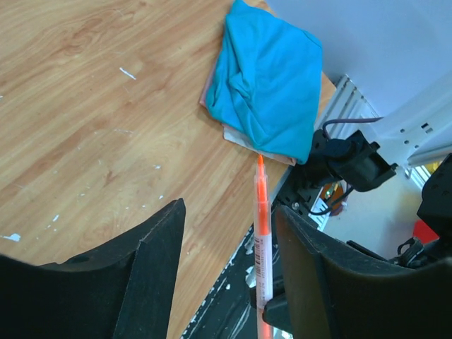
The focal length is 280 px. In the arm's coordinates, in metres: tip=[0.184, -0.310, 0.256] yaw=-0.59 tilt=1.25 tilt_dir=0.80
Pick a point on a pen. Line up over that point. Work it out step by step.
Pen: at (263, 234)
Where the gripper would land: (138, 239)
Error right in the picture ≈ 0.022 m
Error up in the picture ≈ -0.013 m
Picture right, in the arm's axes = (cos(yaw), sin(yaw)) = (cos(-0.59), sin(-0.59)) = (0.831, -0.556)
Picture up, in the arm's axes = (-sin(yaw), cos(yaw)) = (0.556, 0.831)
Move = error right * picture right + error up * picture up = 0.022 * (0.831, -0.556) + (-0.013) * (0.556, 0.831) = (0.011, -0.023) m
New position = tip + move = (0.184, -0.310) + (0.011, -0.023) = (0.195, -0.333) m
Length of the move = sqrt(0.011^2 + (-0.023)^2) = 0.025 m
Already lined up (within 0.02 m)? 0.025 >= 0.02, so no
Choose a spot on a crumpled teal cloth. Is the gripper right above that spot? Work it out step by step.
Crumpled teal cloth: at (268, 78)
Where the gripper would land: (138, 239)
Error right in the picture ≈ 0.187 m
Error up in the picture ≈ 0.298 m
Picture right, in the arm's axes = (cos(yaw), sin(yaw)) = (cos(-0.59), sin(-0.59)) = (0.831, -0.556)
Picture up, in the arm's axes = (-sin(yaw), cos(yaw)) = (0.556, 0.831)
Move = error right * picture right + error up * picture up = 0.187 * (0.831, -0.556) + 0.298 * (0.556, 0.831) = (0.321, 0.144) m
New position = tip + move = (0.184, -0.310) + (0.321, 0.144) = (0.505, -0.166) m
Length of the move = sqrt(0.321^2 + 0.144^2) = 0.352 m
Lined up (within 0.02 m)? 0.352 >= 0.02, so no
